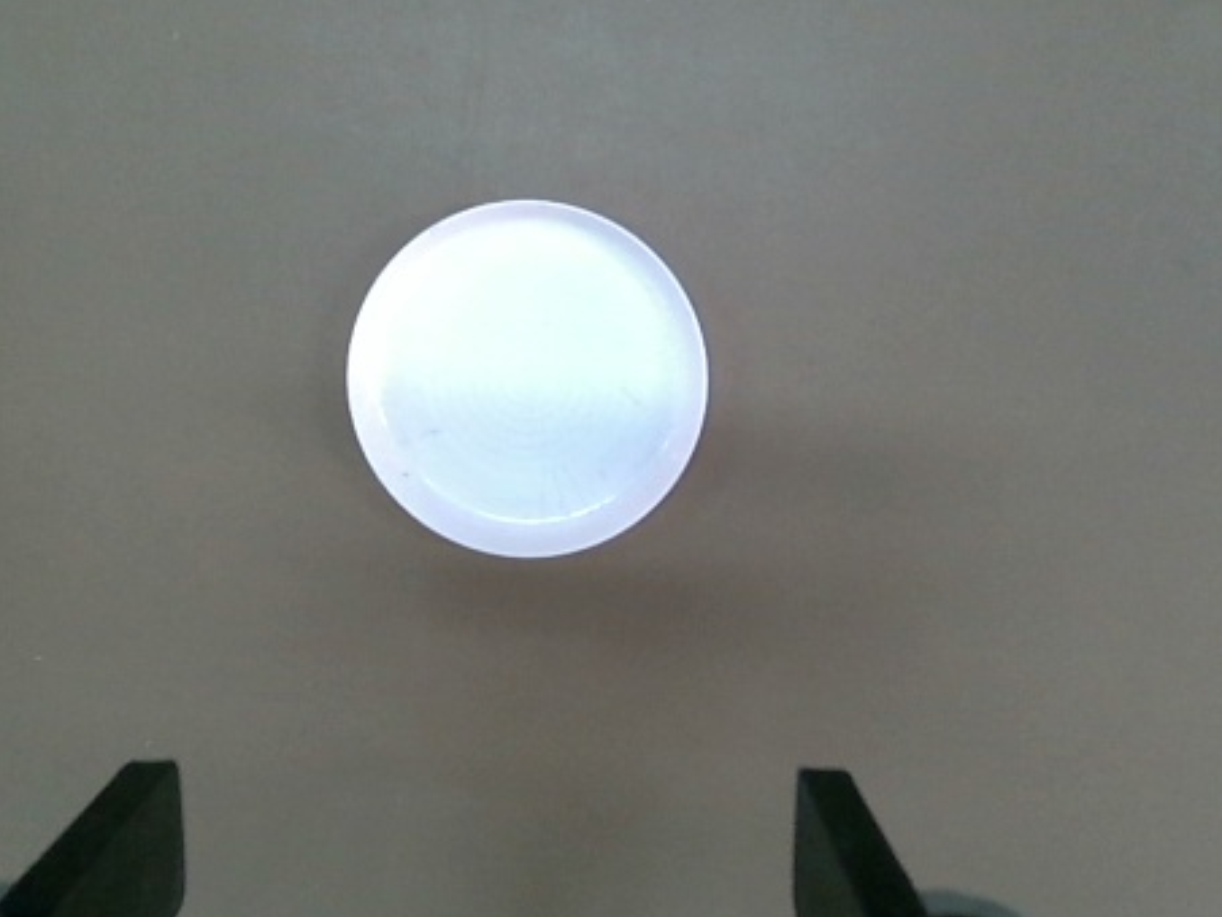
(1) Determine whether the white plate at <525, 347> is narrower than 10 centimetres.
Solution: No
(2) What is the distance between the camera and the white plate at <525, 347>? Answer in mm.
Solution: About 542 millimetres from the camera.
